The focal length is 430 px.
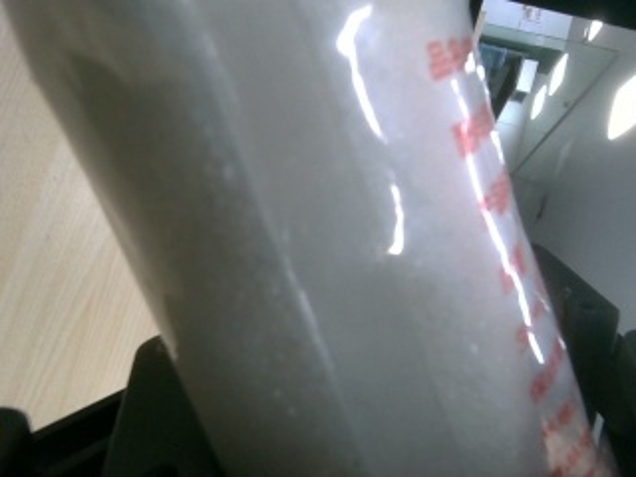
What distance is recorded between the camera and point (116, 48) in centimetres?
4.4

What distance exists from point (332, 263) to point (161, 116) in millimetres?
24

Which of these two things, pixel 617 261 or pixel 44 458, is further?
pixel 617 261

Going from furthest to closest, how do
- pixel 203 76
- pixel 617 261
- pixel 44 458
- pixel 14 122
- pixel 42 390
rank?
pixel 617 261 > pixel 42 390 > pixel 14 122 > pixel 44 458 > pixel 203 76

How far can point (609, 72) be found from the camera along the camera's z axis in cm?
325.2

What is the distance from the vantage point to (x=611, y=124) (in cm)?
320.6

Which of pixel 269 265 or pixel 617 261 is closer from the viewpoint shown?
pixel 269 265

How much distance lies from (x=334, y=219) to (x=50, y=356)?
304mm

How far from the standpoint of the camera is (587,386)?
0.069 m

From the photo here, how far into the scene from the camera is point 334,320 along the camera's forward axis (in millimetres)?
50

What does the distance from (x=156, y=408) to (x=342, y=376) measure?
0.098ft

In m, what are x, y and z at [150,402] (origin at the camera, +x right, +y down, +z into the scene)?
(-0.024, 0.024, 0.064)

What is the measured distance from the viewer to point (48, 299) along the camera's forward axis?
0.879 ft

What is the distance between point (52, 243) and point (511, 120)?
13.255ft

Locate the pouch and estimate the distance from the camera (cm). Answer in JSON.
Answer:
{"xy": [328, 247], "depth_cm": 4.9}

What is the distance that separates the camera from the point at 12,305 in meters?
0.244

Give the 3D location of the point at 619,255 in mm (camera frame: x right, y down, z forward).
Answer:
(2225, 125, 3010)

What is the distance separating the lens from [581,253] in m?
3.394
